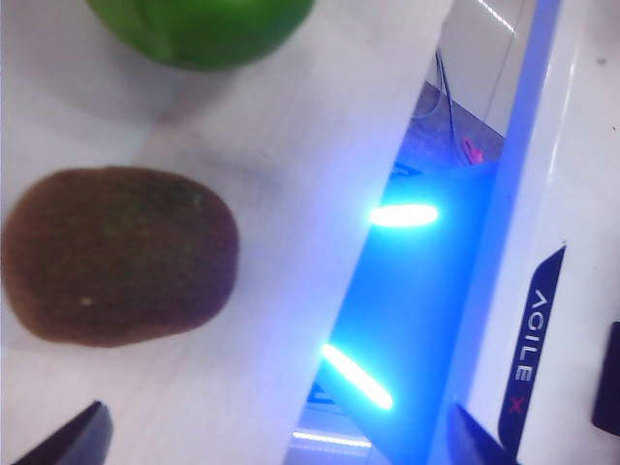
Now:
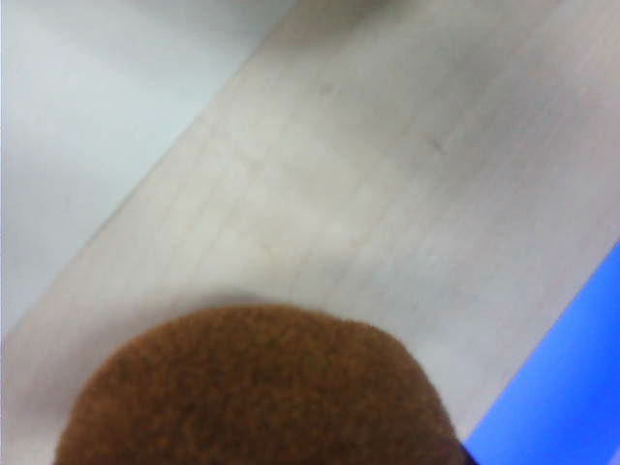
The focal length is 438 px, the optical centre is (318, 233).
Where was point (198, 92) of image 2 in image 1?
[120, 141]
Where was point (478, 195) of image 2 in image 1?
[285, 170]
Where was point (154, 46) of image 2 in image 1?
[94, 122]
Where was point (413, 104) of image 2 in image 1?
[235, 128]
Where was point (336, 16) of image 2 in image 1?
[183, 93]
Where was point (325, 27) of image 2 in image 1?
[178, 99]
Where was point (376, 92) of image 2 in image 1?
[214, 126]
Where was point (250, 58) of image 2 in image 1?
[144, 120]
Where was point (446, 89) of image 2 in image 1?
[250, 119]
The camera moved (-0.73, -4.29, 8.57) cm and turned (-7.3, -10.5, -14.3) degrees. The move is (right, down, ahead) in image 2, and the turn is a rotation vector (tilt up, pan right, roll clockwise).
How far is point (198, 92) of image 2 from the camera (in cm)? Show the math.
Same point in image 1: (120, 141)
Lens distortion: small
Without the rotation = (120, 141) rotated by (7.3, 10.5, 14.3) degrees = (238, 52)
Disparity in x = 238 − 198 = 40 px
Pixels from centre = 238 − 318 = -80 px
Depth = (focal length × move right − pixels from centre × move ahead) / disparity = (438 × (-0.73) − (-80) × 8.57) / 40 = (-319.74 − (-685.6)) / 40 = 365.86 / 40 = 9.1 cm
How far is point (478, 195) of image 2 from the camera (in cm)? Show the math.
Same point in image 1: (285, 170)
Lens distortion: small
Without the rotation = (285, 170) rotated by (7.3, 10.5, 14.3) degrees = (389, 115)
Disparity in x = 389 − 478 = -89 px
Pixels from centre = 389 − 318 = 71 px
Depth = (focal length × move right − pixels from centre × move ahead) / disparity = (438 × (-0.73) − 71 × 8.57) / (-89) = (-319.74 − 608.47) / (-89) = -928.21 / (-89) = 10.4 cm
